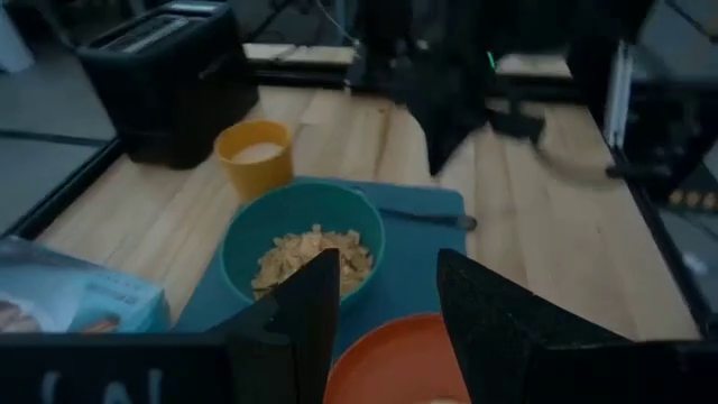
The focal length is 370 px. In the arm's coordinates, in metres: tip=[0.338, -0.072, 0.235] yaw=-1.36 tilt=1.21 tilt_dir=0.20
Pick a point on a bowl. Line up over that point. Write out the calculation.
Bowl: pixel (303, 242)
Going straight down, the gripper lands: below the picture
Offset right in the picture ≈ -0.067 m
Offset up in the picture ≈ 0.187 m
Picture right, in the arm's axes = (cos(yaw), sin(yaw)) = (cos(-1.36), sin(-1.36)) = (0.209, -0.978)
Picture up, in the arm's axes = (-sin(yaw), cos(yaw)) = (0.978, 0.209)
Move = offset right × picture right + offset up × picture up = -0.067 × (0.209, -0.978) + 0.187 × (0.978, 0.209) = (0.169, 0.105) m
Target = tip + move = (0.338, -0.072) + (0.169, 0.105) = (0.507, 0.033) m
Length of the move = √(0.169² + 0.105²) = 0.199 m
Lined up already (within 0.02 m)? 0.199 ≥ 0.02, so no
